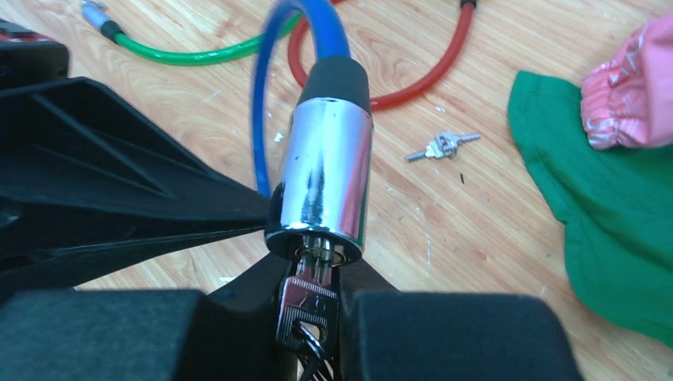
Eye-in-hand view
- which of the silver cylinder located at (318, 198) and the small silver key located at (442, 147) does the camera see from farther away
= small silver key
